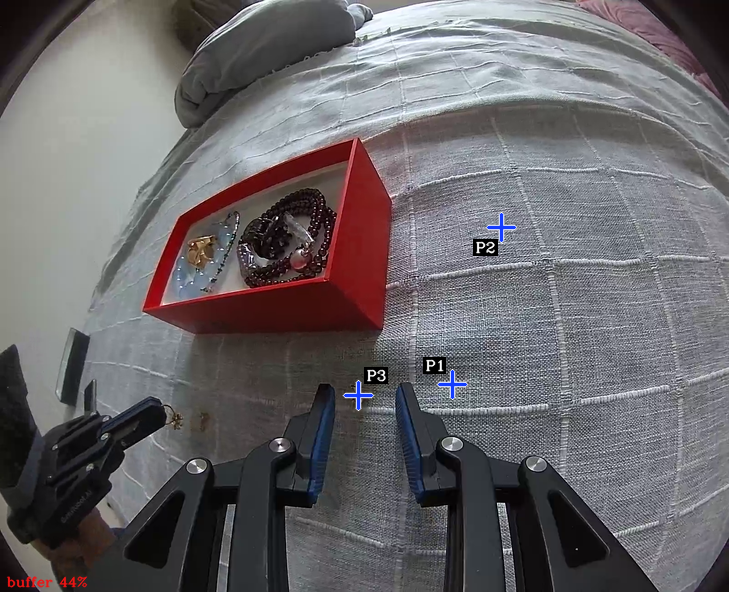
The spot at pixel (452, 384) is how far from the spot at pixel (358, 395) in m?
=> 0.047
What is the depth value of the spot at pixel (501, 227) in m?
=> 0.137
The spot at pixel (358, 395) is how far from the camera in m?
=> 0.139
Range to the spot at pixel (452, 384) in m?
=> 0.123
